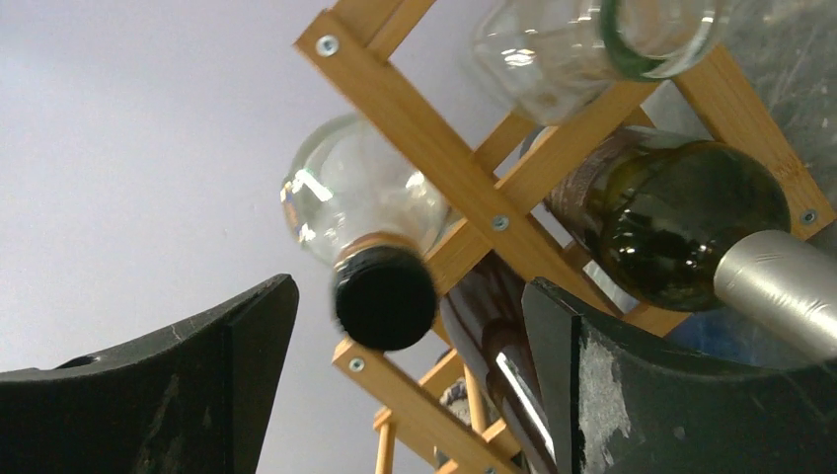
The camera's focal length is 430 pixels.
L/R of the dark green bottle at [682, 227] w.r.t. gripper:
right
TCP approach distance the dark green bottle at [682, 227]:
2 cm
